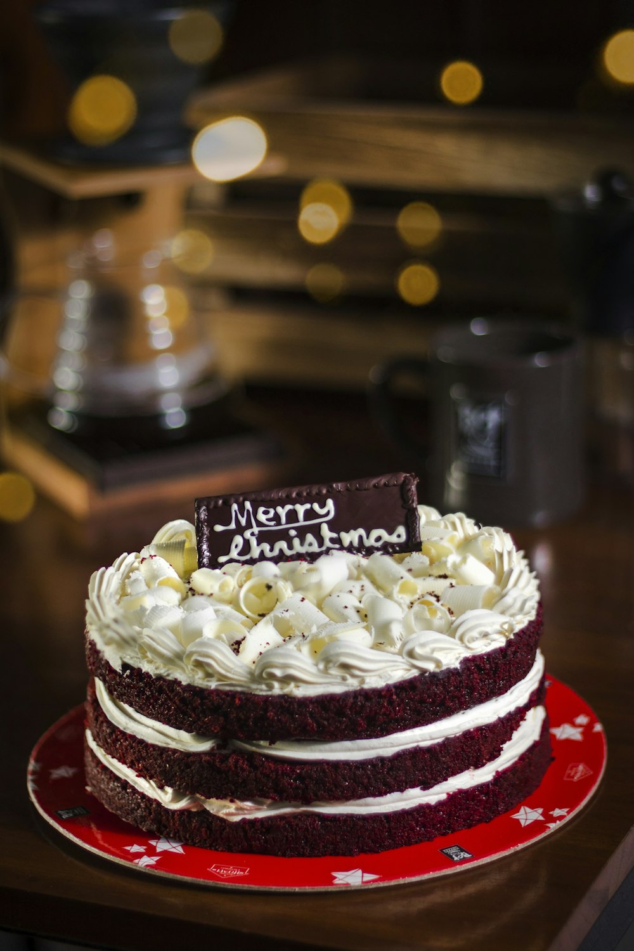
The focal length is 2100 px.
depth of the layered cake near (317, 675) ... 0.84 metres.
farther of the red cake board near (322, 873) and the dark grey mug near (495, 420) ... The dark grey mug.
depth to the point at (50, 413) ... 1.37 metres.
